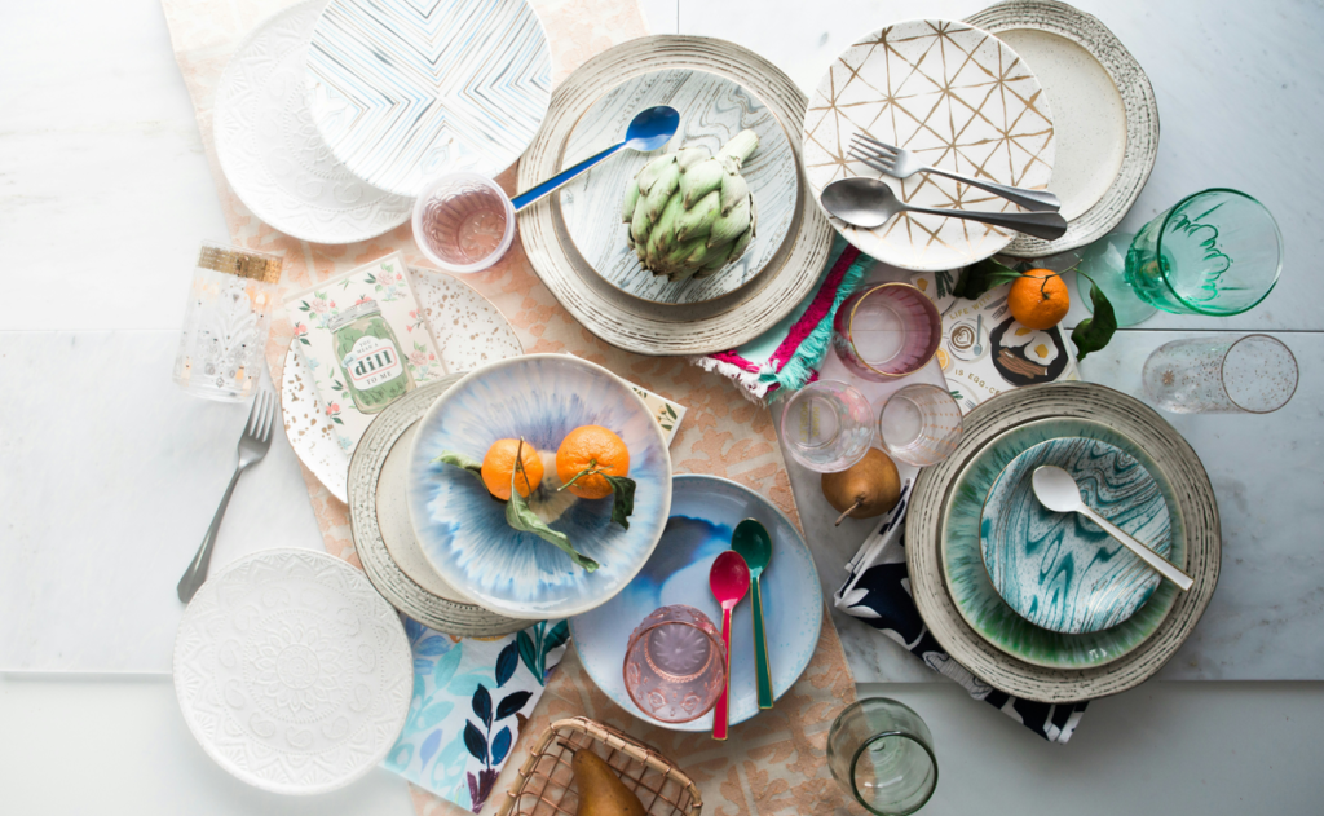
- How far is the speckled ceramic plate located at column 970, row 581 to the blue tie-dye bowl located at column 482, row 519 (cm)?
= 42.7
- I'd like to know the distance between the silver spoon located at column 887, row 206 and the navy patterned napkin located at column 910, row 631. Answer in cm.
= 38.4
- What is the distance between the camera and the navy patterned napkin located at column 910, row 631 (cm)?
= 71.9
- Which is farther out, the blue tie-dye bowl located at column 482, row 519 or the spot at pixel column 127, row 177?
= spot at pixel column 127, row 177
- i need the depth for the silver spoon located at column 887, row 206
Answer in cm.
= 68.6
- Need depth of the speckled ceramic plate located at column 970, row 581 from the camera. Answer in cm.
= 68.8
